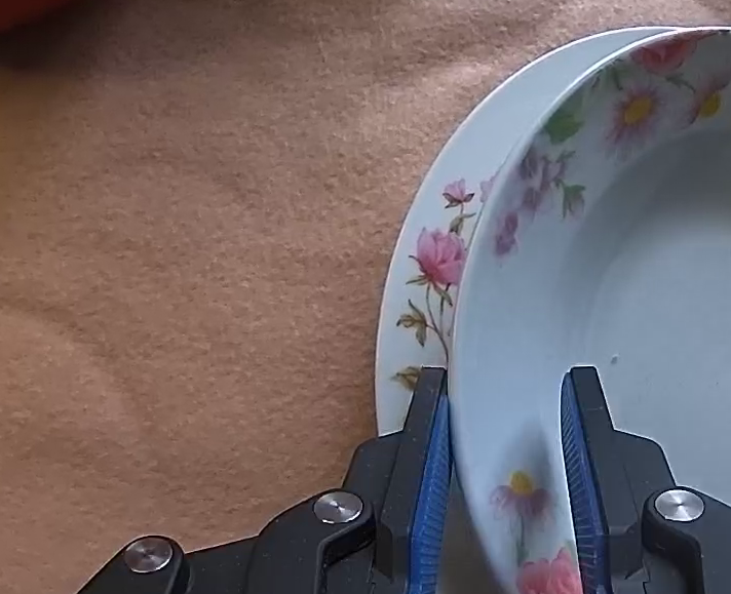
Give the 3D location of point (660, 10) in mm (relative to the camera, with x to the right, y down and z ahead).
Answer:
(101, -101, 187)

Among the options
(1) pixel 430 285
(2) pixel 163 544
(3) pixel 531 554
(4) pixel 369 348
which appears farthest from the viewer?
(4) pixel 369 348

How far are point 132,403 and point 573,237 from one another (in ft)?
0.374

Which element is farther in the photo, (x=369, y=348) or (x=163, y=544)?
(x=369, y=348)

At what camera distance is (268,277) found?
15.8cm

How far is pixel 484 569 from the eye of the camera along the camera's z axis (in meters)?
0.113

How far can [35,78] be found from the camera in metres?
0.160

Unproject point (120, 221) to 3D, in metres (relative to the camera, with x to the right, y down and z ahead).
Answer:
(-0.065, -0.018, 0.156)

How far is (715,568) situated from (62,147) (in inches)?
6.83

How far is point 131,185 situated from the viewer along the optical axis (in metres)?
0.158

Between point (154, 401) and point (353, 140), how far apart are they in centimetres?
8.6

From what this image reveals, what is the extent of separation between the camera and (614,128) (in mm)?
135

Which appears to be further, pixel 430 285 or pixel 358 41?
pixel 358 41

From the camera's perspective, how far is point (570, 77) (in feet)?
0.472

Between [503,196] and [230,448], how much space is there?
0.088 metres

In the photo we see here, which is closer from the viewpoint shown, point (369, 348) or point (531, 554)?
point (531, 554)

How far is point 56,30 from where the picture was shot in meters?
0.163

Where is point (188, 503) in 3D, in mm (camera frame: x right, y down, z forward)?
(-45, 50, 146)

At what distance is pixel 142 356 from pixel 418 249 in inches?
2.91

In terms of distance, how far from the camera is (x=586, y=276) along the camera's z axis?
14.5cm

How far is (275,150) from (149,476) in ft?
0.294

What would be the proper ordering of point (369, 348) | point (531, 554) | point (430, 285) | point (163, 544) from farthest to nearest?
point (369, 348) > point (430, 285) > point (531, 554) > point (163, 544)

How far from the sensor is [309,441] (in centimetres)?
15.1
